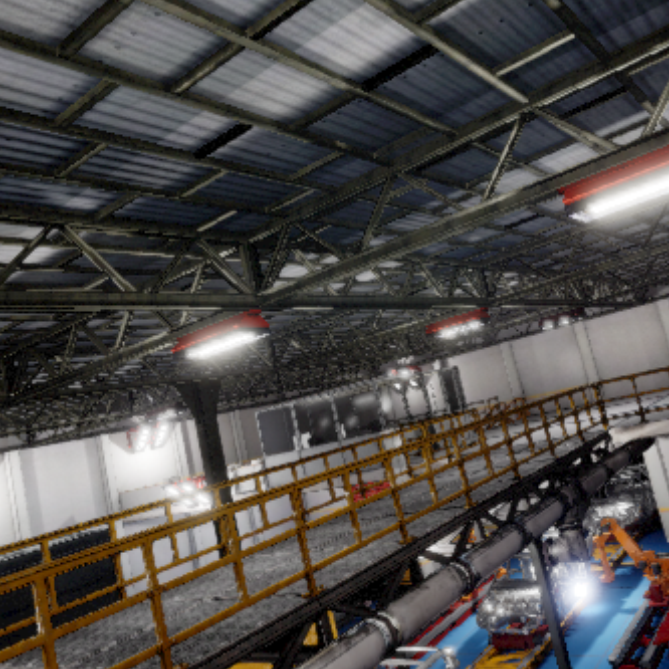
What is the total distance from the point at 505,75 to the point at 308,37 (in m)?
2.30

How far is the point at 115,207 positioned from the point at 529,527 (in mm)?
8374

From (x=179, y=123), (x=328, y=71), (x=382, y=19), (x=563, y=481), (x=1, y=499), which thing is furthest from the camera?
(x=1, y=499)

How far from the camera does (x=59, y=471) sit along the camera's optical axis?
3069cm

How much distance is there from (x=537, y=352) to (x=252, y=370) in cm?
1637

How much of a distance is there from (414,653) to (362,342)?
797cm

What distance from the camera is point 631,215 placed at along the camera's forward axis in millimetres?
13326

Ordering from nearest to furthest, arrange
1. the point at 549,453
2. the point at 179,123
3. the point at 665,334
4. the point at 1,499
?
the point at 179,123 → the point at 549,453 → the point at 665,334 → the point at 1,499

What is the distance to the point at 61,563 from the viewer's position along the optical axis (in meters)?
5.92

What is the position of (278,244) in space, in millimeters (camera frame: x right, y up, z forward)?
(-751, 1326, 9458)

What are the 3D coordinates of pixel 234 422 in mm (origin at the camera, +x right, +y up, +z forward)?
(-5463, -4988, 38185)

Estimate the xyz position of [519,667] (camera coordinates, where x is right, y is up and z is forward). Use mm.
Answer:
(3941, -6976, 13315)

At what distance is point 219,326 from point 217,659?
15.8 feet

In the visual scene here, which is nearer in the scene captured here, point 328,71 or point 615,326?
point 328,71

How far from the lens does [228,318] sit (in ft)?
33.3

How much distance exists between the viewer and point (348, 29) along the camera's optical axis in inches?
203

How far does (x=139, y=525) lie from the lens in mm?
32782

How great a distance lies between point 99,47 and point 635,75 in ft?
18.3

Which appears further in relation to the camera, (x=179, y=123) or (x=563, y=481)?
(x=563, y=481)

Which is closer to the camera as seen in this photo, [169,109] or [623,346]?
[169,109]

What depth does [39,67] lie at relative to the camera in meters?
5.07

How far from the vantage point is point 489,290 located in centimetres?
1593

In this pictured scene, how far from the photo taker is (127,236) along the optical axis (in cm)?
858
